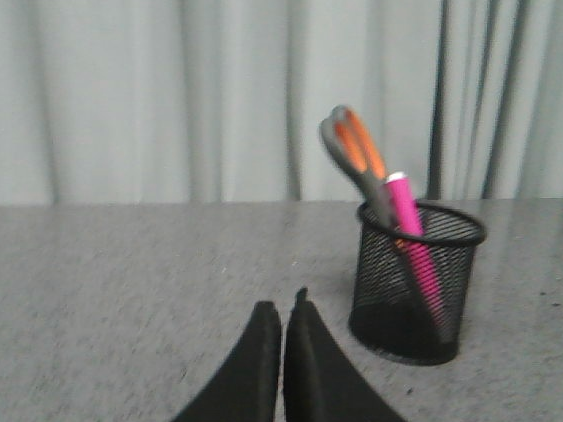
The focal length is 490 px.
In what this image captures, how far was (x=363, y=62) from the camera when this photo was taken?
2.106 ft

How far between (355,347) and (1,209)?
428 mm

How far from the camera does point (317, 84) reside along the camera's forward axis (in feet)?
2.133

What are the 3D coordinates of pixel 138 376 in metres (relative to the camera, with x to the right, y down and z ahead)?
(-0.087, 0.101, 0.307)

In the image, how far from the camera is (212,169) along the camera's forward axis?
25.58 inches

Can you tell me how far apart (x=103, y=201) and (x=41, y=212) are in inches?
3.03

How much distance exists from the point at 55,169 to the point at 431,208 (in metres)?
0.446

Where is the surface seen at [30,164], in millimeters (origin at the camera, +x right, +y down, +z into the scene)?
(-285, -53, 565)

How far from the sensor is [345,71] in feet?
2.115

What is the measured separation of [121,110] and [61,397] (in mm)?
375

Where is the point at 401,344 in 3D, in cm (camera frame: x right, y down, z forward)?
(8.1, 9.0, 33.8)

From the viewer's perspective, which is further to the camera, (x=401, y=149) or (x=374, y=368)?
(x=401, y=149)

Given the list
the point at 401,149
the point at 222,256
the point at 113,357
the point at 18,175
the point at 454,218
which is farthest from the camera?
the point at 401,149

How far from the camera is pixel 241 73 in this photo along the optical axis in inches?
23.52

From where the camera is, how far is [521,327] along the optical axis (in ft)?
1.343

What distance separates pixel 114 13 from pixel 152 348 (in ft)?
1.268

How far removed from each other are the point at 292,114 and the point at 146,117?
7.99 inches

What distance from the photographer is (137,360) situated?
0.322m

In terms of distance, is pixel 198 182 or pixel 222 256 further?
pixel 198 182

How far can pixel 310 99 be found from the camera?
658 mm

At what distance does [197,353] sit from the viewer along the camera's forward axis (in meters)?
0.334

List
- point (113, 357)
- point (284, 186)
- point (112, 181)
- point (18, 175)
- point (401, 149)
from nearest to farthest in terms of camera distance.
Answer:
point (113, 357), point (18, 175), point (112, 181), point (284, 186), point (401, 149)

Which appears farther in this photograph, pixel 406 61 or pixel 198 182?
pixel 406 61
